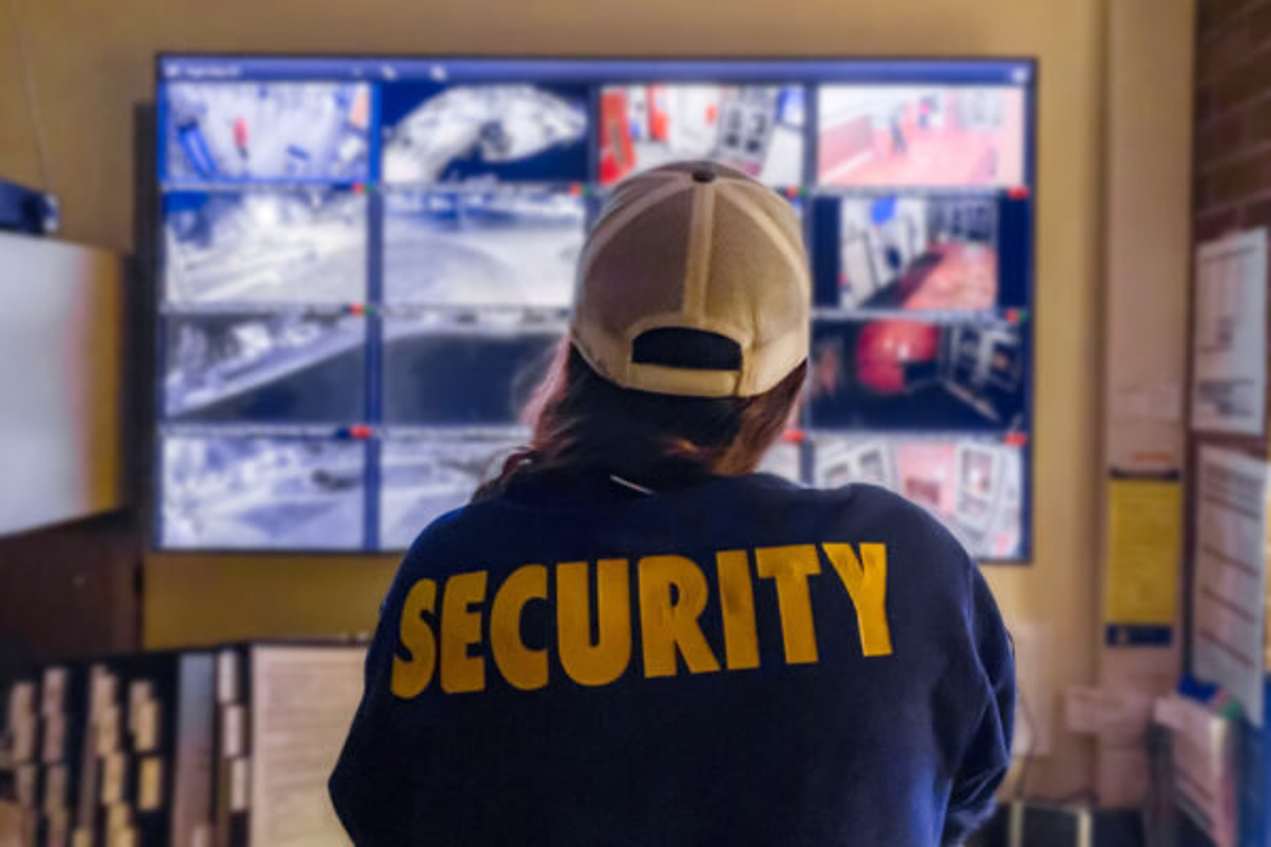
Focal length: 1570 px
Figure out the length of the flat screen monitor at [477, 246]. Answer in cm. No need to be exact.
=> I'd put the flat screen monitor at [477, 246] at 115 centimeters.
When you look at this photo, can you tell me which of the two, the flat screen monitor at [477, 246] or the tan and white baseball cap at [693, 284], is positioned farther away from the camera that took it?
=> The flat screen monitor sits farther back.
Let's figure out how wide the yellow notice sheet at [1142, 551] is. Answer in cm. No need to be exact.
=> Close to 10 centimeters.
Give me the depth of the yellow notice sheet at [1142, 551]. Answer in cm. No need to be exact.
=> It's roughly 213 centimeters from the lens.
